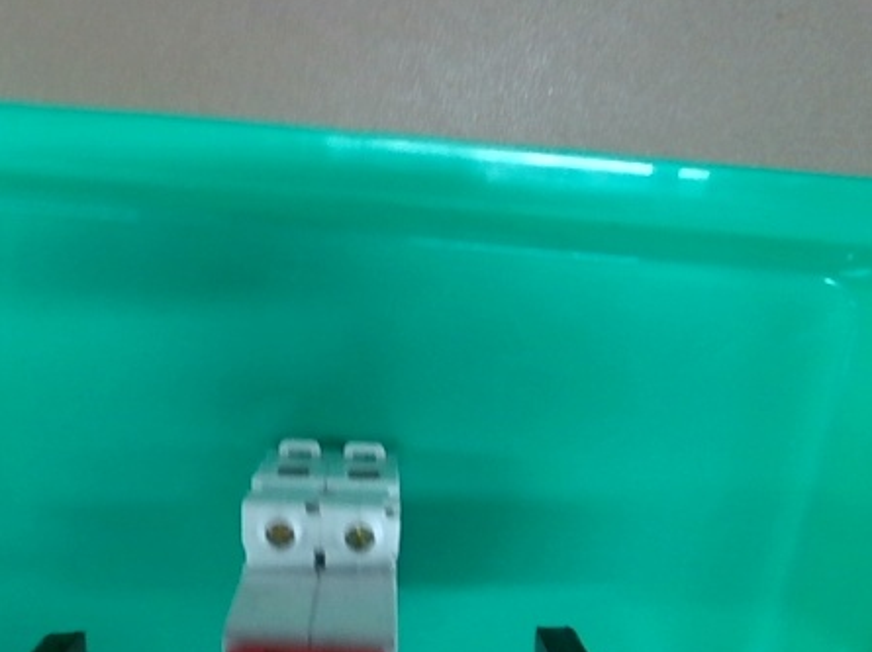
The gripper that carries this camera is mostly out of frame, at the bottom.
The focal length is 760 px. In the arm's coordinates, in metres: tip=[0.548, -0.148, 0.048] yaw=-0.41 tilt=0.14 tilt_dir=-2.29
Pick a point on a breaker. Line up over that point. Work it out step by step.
Breaker: pixel (310, 623)
Going straight down, the gripper lands at: (311, 643)
Offset right in the image ≈ 0.000 m
Offset up in the image ≈ 0.007 m
Image right, in the arm's axes = (cos(yaw), sin(yaw)) = (cos(-0.41), sin(-0.41)) = (0.917, -0.399)
Image up, in the arm's axes = (-sin(yaw), cos(yaw)) = (0.399, 0.917)
Move = offset right × image right + offset up × image up = 0.000 × (0.917, -0.399) + 0.007 × (0.399, 0.917) = (0.003, 0.006) m
Target = tip + move = (0.548, -0.148) + (0.003, 0.006) = (0.551, -0.142) m
Distance to move = √(0.003² + 0.006²) = 0.007 m
Already lined up (within 0.02 m)? 0.007 < 0.02, so yes
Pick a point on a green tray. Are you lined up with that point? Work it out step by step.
Green tray: pixel (677, 394)
Going straight down, the gripper lands at: (311, 643)
Offset right in the image ≈ 0.094 m
Offset up in the image ≈ 0.041 m
Image right, in the arm's axes = (cos(yaw), sin(yaw)) = (cos(-0.41), sin(-0.41)) = (0.917, -0.399)
Image up, in the arm's axes = (-sin(yaw), cos(yaw)) = (0.399, 0.917)
Move = offset right × image right + offset up × image up = 0.094 × (0.917, -0.399) + 0.041 × (0.399, 0.917) = (0.103, 0.000) m
Target = tip + move = (0.548, -0.148) + (0.103, 0.000) = (0.651, -0.148) m
Distance to move = √(0.103² + 0.000²) = 0.103 m
Lined up (within 0.02 m)? 0.103 ≥ 0.02, so no
